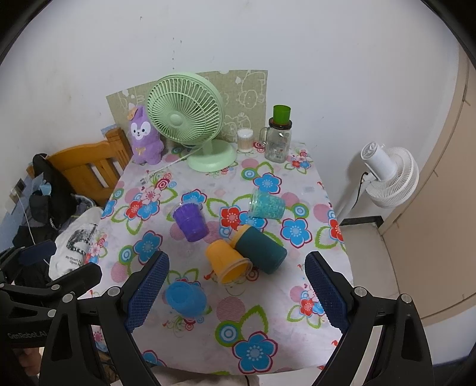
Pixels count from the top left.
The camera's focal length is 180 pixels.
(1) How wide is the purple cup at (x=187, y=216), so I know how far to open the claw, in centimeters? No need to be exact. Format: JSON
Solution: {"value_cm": 6}
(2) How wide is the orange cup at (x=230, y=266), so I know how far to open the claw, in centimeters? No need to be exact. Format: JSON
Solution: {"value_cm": 6}
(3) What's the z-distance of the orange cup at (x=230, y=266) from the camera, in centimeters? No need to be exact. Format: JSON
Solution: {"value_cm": 31}
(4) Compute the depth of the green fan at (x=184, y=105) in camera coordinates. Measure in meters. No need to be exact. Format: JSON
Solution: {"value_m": 0.36}
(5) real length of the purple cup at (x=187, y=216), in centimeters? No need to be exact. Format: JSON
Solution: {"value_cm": 10}
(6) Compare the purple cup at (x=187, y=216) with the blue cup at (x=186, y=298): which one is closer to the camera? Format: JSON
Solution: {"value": "blue cup"}
